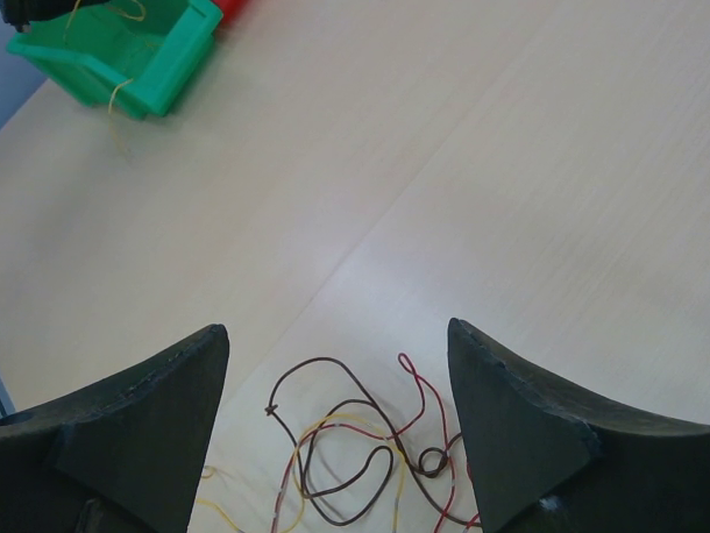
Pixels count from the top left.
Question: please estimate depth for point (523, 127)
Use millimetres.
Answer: 306 millimetres

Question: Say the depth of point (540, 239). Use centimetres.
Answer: 27.3 centimetres

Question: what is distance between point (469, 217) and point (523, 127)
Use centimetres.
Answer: 7.3 centimetres

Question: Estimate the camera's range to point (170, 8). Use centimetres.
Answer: 45.5 centimetres

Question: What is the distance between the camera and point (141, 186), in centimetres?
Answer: 42.2 centimetres

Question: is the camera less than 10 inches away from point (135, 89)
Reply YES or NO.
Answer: NO

